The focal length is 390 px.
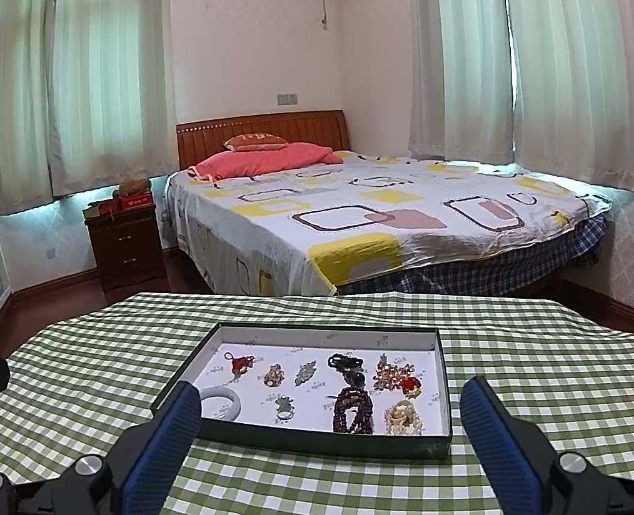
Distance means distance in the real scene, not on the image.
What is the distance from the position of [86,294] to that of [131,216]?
61.2 centimetres

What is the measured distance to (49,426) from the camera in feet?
1.272

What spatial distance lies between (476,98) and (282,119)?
4.986ft

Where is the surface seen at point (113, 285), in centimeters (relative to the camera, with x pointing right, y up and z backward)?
(-129.0, -16.0, -218.2)

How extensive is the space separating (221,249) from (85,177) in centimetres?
155.1

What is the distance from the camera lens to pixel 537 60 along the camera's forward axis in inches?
55.69

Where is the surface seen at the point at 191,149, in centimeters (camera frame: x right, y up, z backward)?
(-88.0, 76.6, -252.7)

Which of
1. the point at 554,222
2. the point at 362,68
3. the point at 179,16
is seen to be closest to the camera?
the point at 554,222

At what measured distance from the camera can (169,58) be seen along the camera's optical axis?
2.198 meters

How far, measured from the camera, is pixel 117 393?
18.27 inches

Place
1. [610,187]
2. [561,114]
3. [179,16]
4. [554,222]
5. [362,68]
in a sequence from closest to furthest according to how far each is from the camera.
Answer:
1. [554,222]
2. [610,187]
3. [561,114]
4. [179,16]
5. [362,68]

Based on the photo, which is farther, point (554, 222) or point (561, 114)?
point (561, 114)

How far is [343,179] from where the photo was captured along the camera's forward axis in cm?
176.2

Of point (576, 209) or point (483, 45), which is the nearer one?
point (576, 209)

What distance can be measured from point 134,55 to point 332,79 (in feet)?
5.241

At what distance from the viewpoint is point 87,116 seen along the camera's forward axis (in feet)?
6.805

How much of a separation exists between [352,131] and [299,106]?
47.8cm

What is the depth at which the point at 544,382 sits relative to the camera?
0.416 meters

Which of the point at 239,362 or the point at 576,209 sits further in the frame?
the point at 576,209

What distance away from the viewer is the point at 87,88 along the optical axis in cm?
202.0

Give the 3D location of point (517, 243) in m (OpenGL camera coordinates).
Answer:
(0.608, 0.051, -1.056)

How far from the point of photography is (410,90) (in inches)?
92.01

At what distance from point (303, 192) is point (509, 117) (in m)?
1.160
